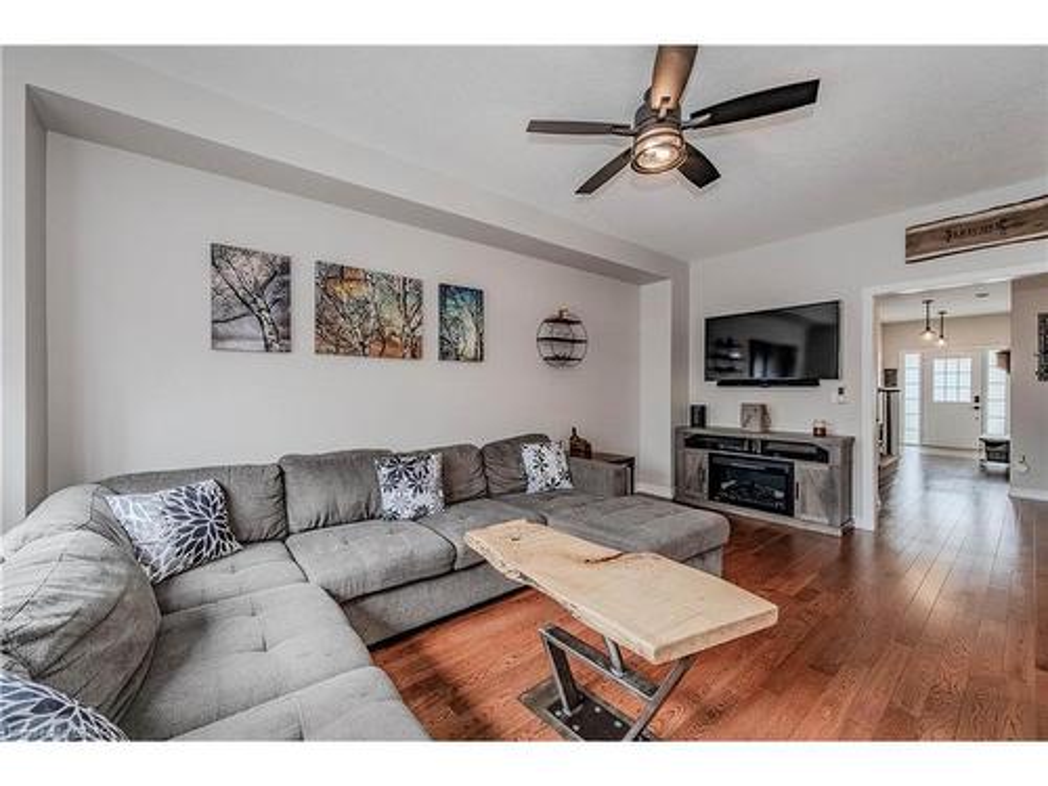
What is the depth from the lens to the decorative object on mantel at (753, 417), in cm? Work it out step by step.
Opposite edges: (739, 418), (770, 418)
True size parallel to the image plane ≈ 31.1 cm
Size in pixels = 770 - 739 = 31 px
Focal length ≈ 450 px
Depth = focal length × true size / size in pixels = 450 × 31.1 / 31 = 451.5 cm
